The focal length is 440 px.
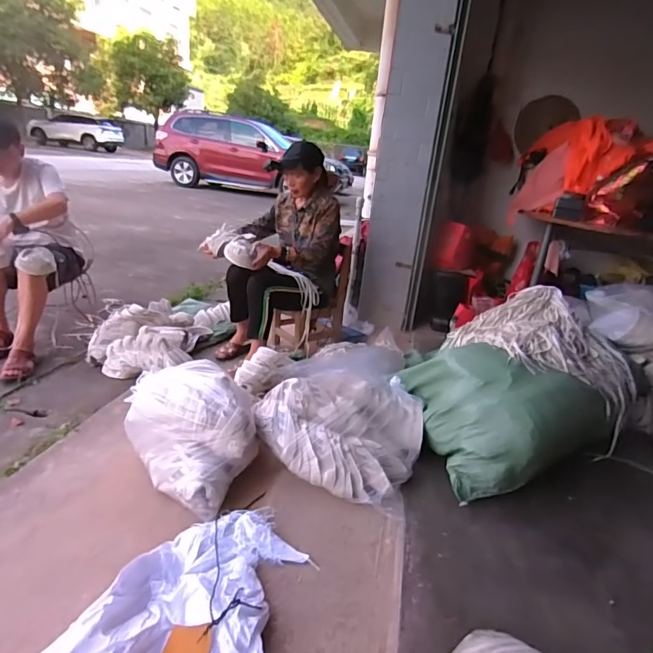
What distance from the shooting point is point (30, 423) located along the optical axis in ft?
5.681

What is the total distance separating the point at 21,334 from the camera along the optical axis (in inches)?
90.00

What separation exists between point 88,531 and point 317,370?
3.501ft

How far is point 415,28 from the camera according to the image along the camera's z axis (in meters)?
2.169

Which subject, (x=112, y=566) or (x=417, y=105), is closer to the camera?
(x=112, y=566)

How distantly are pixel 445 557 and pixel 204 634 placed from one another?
0.620 m

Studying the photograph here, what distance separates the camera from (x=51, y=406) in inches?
76.18

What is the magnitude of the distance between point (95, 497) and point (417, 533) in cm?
96.7

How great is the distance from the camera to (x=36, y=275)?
86.76 inches

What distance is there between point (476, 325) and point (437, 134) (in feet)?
3.919

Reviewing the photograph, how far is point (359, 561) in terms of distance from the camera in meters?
1.152

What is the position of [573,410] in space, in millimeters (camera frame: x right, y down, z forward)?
(796, 268, 1386)

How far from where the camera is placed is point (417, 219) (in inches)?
104.44

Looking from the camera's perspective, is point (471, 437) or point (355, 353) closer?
point (471, 437)

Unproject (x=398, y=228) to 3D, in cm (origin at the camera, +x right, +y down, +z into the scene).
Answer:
(44.3, -59.8, 268.6)

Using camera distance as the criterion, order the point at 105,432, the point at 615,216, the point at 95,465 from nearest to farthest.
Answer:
the point at 95,465 < the point at 105,432 < the point at 615,216

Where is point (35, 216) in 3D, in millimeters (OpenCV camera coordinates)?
(-1542, -587, 2401)

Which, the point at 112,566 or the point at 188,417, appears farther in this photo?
the point at 188,417

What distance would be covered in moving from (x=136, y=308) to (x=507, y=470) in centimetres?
189.0

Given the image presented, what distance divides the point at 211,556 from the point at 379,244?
2.065m

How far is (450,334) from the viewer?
6.401ft

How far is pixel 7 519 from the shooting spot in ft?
4.115

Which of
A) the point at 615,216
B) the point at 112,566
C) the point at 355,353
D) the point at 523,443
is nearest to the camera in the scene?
the point at 112,566
